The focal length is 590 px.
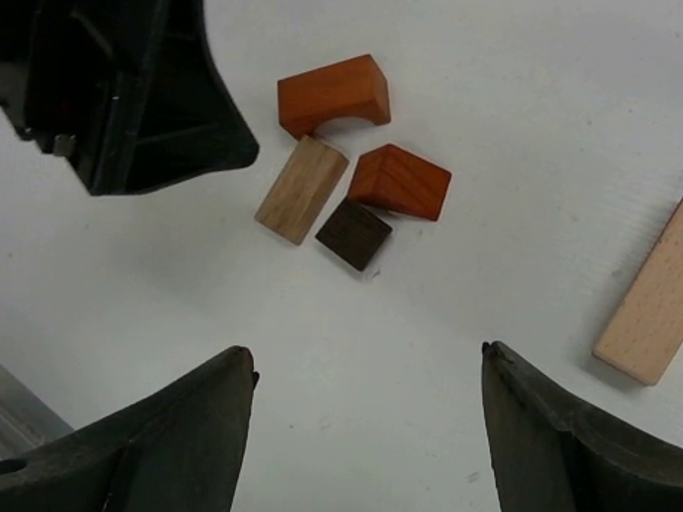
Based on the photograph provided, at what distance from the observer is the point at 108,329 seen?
39.6 centimetres

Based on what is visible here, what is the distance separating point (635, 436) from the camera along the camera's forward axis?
8.1 cm

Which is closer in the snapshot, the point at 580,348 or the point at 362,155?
the point at 580,348

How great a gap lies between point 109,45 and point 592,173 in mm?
227

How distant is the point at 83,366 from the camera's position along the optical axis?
1.305 feet

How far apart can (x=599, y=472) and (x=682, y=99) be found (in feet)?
0.92

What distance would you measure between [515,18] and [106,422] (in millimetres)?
316

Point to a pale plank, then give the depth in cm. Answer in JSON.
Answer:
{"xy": [677, 282], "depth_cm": 23.8}

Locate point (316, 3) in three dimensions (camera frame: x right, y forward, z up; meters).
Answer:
(-0.016, 0.389, 0.165)

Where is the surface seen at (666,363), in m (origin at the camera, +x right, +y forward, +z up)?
(0.137, 0.233, -0.045)

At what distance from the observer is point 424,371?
0.30 metres

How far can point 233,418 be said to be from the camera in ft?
0.43

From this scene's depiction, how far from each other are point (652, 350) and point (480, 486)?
0.351 ft

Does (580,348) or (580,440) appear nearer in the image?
(580,440)

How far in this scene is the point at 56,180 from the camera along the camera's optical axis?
0.45 metres

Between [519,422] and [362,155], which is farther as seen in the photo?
[362,155]

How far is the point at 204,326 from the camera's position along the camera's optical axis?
0.37m

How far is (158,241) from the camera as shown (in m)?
0.40
